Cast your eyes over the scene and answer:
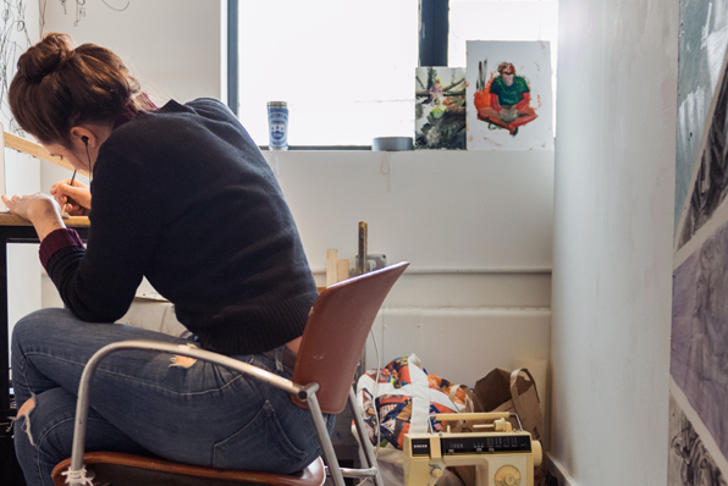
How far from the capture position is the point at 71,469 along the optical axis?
1206 millimetres

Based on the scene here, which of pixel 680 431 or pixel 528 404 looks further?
pixel 528 404

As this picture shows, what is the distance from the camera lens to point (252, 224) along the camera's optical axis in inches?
51.6

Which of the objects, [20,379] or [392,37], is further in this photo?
[392,37]

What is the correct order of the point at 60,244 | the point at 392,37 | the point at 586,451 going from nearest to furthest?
the point at 60,244 → the point at 586,451 → the point at 392,37

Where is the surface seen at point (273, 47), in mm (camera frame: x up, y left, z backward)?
(741, 347, -3287)

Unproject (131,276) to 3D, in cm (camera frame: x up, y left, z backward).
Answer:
(-5, 36, -129)

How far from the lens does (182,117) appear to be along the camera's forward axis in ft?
4.35

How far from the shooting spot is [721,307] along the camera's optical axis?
105 centimetres

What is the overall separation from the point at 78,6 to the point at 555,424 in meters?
2.15

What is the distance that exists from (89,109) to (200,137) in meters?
0.24

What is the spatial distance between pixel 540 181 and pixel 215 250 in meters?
1.91

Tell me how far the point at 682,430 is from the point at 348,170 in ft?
6.30

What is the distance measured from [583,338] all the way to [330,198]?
1066mm

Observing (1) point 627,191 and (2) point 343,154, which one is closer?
(1) point 627,191

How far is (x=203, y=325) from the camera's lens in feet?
4.22

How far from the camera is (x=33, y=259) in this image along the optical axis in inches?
110

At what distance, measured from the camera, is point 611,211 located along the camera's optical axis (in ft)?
6.51

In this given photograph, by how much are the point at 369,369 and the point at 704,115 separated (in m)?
1.88

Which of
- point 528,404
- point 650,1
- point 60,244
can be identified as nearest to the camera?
point 60,244

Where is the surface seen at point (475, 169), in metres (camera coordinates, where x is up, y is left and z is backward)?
(0.25, -0.39, -3.00)

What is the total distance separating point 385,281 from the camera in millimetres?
1267

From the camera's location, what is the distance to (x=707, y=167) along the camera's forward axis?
112cm
